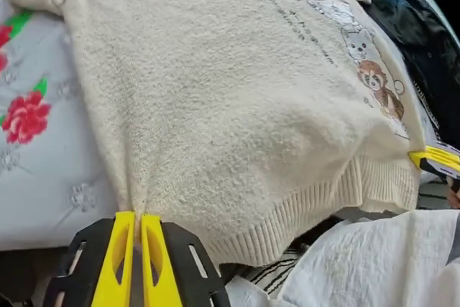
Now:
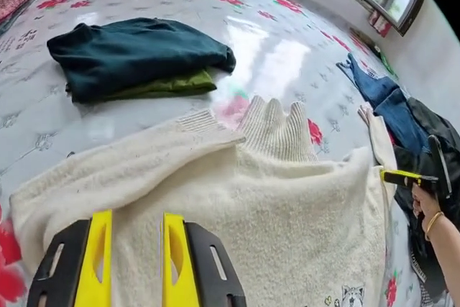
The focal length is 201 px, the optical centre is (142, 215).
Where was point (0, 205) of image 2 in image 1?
out of view
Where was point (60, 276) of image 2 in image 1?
on the gripper
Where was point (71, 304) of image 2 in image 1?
on the gripper
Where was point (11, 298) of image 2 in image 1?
out of view
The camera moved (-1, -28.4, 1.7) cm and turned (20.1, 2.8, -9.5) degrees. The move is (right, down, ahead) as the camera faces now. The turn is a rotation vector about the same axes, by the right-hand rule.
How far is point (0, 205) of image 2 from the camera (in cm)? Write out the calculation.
In image 1: out of view, so can't triangulate
Depth by eye ≈ 28.1 cm
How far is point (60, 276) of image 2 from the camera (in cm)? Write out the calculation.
In image 1: it moves with the camera, so can't triangulate
Depth by eye ≈ 7.9 cm
